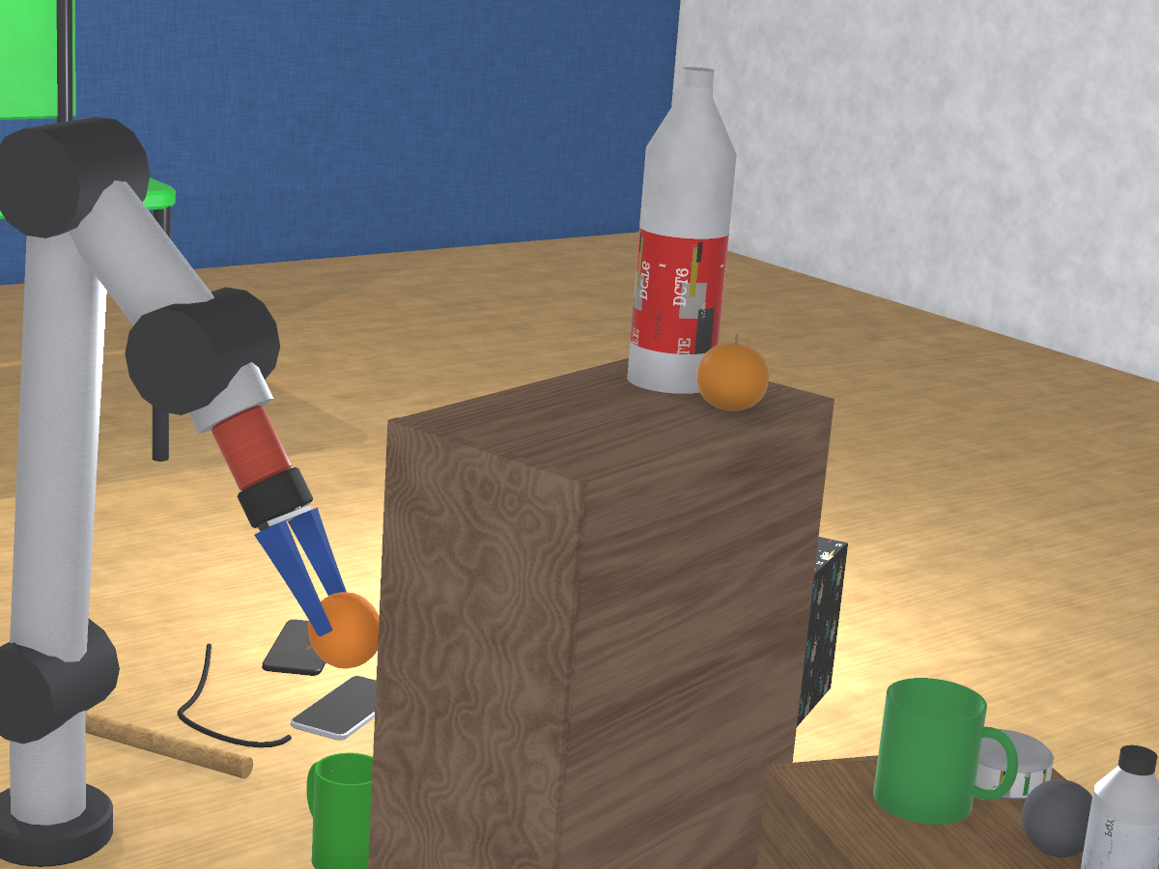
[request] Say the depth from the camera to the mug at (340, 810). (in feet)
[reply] 6.5 feet
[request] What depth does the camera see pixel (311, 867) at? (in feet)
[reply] 6.6 feet
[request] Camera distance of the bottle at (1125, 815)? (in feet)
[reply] 5.2 feet
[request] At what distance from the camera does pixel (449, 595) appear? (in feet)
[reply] 5.7 feet
